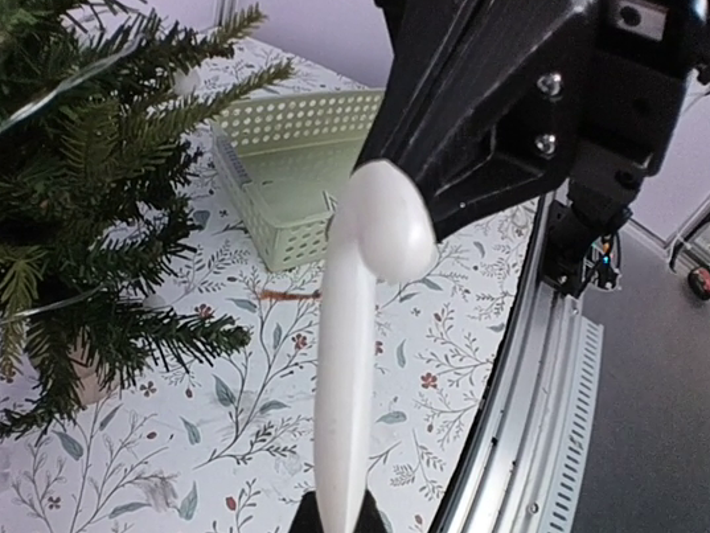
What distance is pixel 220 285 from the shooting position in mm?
432

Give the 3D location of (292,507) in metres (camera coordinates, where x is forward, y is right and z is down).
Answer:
(0.319, -0.048, 0.190)

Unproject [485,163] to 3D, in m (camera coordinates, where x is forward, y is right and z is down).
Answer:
(0.123, 0.037, -0.029)

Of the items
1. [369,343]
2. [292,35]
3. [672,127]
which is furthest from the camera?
[292,35]

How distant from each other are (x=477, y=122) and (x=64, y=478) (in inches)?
14.55

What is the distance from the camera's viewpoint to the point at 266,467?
0.334 metres

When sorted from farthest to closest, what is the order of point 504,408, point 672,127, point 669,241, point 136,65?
point 669,241 → point 504,408 → point 136,65 → point 672,127

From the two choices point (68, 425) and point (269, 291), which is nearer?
point (68, 425)

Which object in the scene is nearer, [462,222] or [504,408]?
[462,222]

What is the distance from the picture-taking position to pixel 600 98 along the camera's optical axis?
0.110 metres

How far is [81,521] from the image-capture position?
0.259 m

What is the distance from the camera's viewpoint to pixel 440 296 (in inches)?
19.73

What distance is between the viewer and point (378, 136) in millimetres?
96

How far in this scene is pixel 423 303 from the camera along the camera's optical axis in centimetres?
48.7

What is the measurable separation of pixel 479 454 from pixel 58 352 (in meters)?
0.358

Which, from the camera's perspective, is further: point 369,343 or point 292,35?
point 292,35

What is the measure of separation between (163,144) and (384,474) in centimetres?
30.9

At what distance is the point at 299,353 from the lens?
0.409 metres

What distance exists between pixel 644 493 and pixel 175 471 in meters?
0.492

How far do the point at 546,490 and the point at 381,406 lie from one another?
0.190m

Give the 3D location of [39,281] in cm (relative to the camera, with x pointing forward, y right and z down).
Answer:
(15.8, -13.3, 0.5)

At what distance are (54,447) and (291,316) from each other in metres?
0.250

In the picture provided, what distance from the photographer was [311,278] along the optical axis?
0.469m
